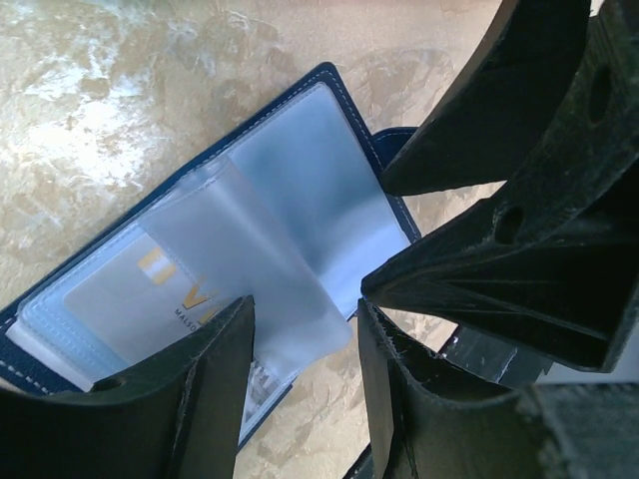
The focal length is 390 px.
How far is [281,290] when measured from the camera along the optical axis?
0.154m

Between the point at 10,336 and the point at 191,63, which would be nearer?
the point at 10,336

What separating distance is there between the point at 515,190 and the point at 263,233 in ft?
0.298

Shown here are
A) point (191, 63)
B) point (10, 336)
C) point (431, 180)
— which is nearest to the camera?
point (10, 336)

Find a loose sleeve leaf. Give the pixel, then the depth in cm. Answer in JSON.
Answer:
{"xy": [260, 268], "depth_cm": 14.8}

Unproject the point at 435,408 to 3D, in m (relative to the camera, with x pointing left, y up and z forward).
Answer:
(-0.014, -0.021, 0.049)

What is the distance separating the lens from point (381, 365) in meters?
0.090

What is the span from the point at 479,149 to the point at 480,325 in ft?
0.226

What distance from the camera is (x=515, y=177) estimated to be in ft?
0.278

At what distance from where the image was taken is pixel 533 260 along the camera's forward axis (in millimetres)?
103

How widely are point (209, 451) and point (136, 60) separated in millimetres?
123

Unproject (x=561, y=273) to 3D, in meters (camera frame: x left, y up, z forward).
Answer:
(-0.063, -0.008, 0.104)

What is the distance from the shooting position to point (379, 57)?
7.77 inches

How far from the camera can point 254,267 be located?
147 mm

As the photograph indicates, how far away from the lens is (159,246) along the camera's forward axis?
129 millimetres

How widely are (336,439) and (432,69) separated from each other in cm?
21.2

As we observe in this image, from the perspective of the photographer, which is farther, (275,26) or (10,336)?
(275,26)

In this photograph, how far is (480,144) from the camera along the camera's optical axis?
149mm
